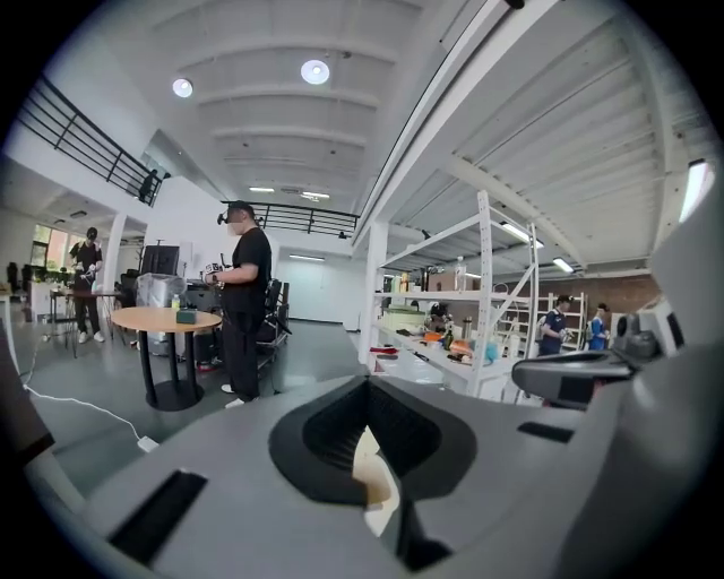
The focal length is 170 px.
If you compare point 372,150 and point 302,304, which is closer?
point 372,150

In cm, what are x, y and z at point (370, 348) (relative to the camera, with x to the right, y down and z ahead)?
(8.4, 82.4, 234.7)

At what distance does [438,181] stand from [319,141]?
4.505 meters

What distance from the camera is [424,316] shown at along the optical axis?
1.837m

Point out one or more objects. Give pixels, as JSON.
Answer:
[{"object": "cream bin", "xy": [372, 481]}]

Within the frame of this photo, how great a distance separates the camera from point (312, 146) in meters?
4.252

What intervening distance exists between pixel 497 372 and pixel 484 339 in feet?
0.885

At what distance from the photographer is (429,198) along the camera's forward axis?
7.137 ft

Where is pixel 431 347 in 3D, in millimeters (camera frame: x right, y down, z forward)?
(480, 409, 1147)

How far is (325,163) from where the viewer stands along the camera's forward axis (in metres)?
5.023

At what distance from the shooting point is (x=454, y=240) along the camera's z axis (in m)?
1.162

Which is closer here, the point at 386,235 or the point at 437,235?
the point at 437,235

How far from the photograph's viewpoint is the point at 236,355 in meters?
1.119

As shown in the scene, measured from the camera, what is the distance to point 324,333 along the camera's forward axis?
4.320m

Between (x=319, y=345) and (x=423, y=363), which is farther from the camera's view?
(x=319, y=345)

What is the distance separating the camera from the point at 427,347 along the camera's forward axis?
3.888 ft

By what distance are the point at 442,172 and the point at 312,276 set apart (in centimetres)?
462.6

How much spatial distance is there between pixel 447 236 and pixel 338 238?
13.108 ft
